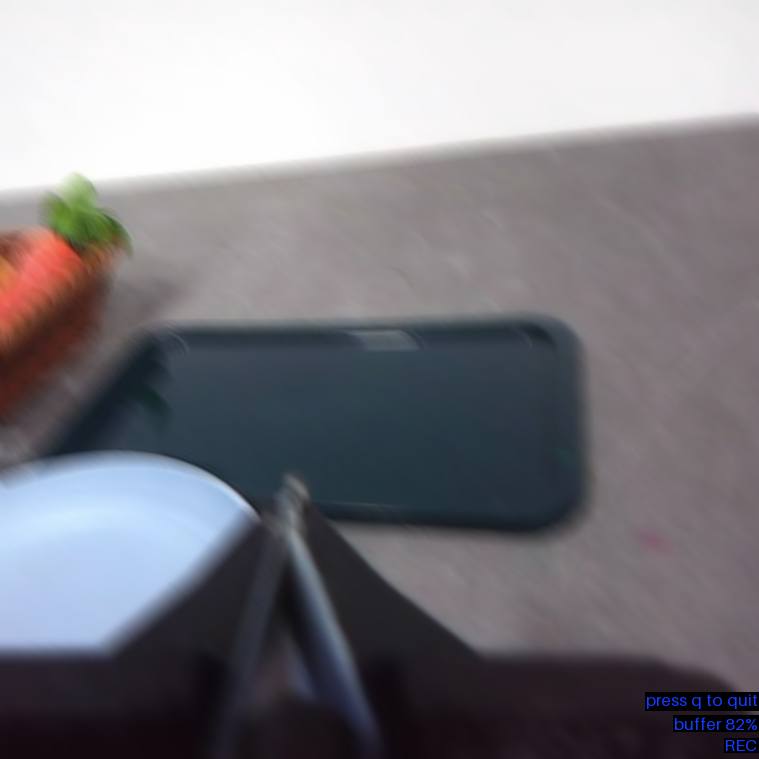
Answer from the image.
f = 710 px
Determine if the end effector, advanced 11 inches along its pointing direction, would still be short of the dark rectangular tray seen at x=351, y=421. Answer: no
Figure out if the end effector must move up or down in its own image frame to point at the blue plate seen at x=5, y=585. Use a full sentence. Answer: In the wrist camera frame, the gripper points at the blue plate seen at x=5, y=585 by going down.
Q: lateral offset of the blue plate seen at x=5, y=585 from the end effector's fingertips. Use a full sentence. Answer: Compared with the fingertips, the blue plate seen at x=5, y=585 sits off to the side by 4.8 inches left.
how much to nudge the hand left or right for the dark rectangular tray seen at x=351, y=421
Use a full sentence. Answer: Relative to the jaws, the side-to-side position of the dark rectangular tray seen at x=351, y=421 is 1.3 inches right.
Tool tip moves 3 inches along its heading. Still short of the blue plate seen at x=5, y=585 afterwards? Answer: yes
